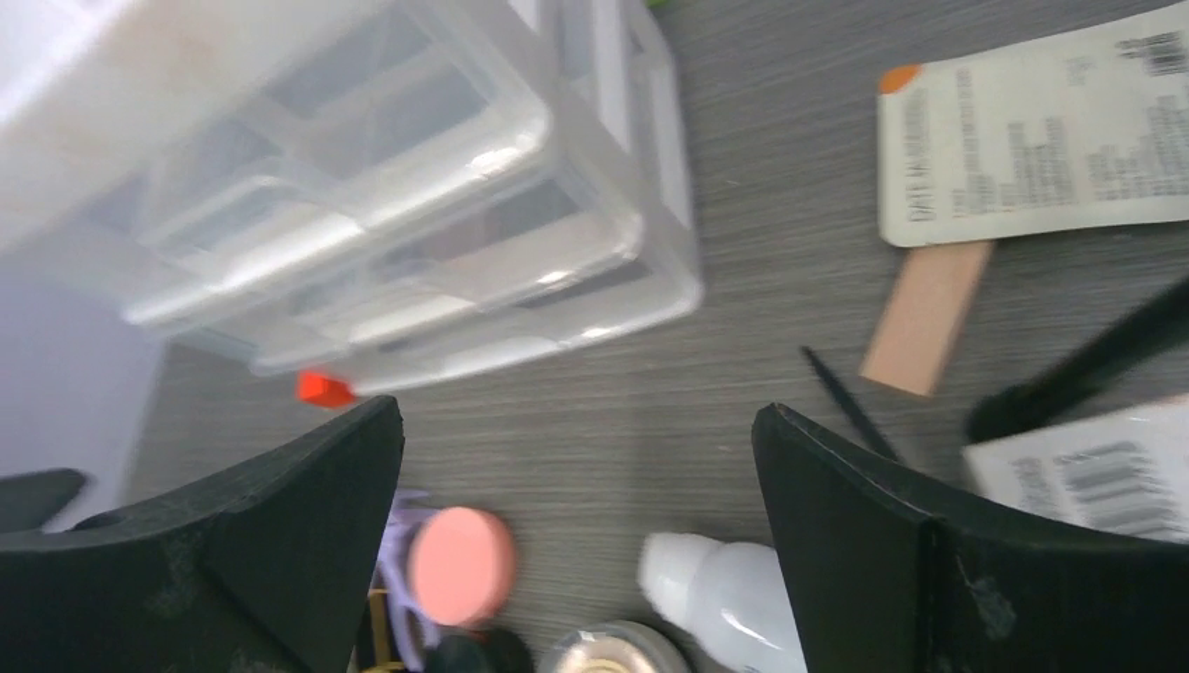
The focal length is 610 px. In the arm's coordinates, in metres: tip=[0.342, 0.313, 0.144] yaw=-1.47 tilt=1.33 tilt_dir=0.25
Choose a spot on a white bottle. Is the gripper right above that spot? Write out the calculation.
White bottle: at (711, 582)
Spot straight below the gripper: (735, 496)
Gap right in the picture: about 0.000 m
Gap up in the picture: about -0.035 m
Picture right, in the arm's axes = (cos(yaw), sin(yaw)) = (cos(-1.47), sin(-1.47)) = (0.101, -0.995)
Picture up, in the arm's axes = (-sin(yaw), cos(yaw)) = (0.995, 0.101)
Move = gap right * picture right + gap up * picture up = 0.000 * (0.101, -0.995) + (-0.035) * (0.995, 0.101) = (-0.035, -0.004) m
Goal = tip + move = (0.342, 0.313) + (-0.035, -0.004) = (0.307, 0.309) m
Distance to move = sqrt((-0.035)^2 + (-0.004)^2) = 0.035 m
Lined up (within 0.02 m)? 0.035 >= 0.02, so no
